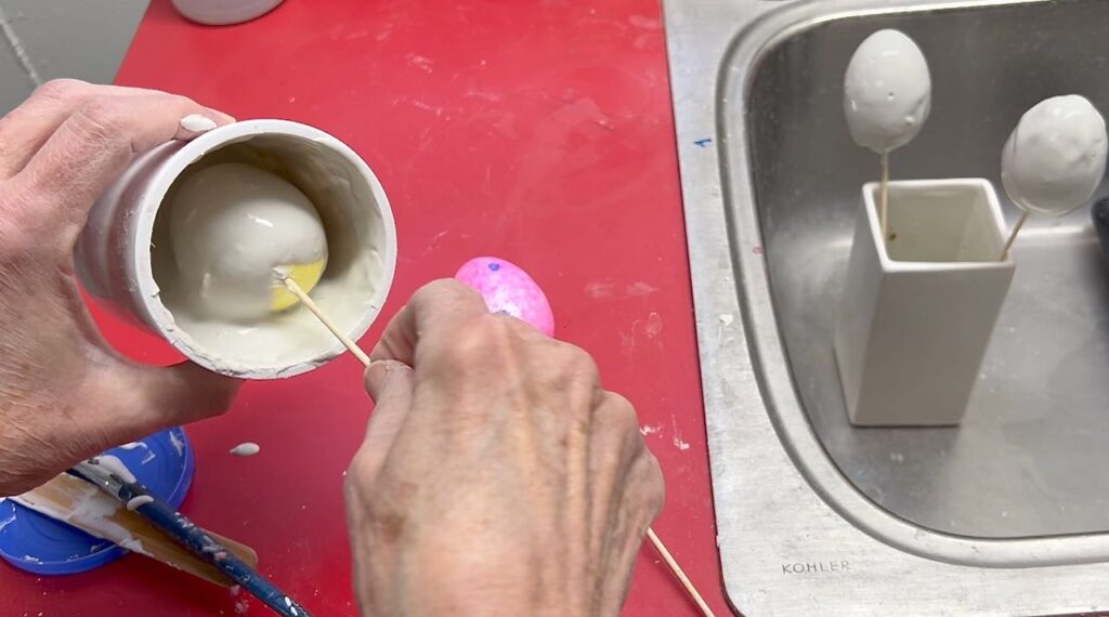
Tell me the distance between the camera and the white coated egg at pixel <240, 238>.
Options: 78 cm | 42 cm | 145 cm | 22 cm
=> 42 cm
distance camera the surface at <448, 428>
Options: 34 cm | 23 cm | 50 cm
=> 34 cm
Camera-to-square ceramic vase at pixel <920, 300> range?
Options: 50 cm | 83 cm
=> 50 cm
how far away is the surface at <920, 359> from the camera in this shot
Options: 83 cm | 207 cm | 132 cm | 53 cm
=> 53 cm
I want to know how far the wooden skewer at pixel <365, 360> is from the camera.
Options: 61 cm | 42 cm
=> 42 cm
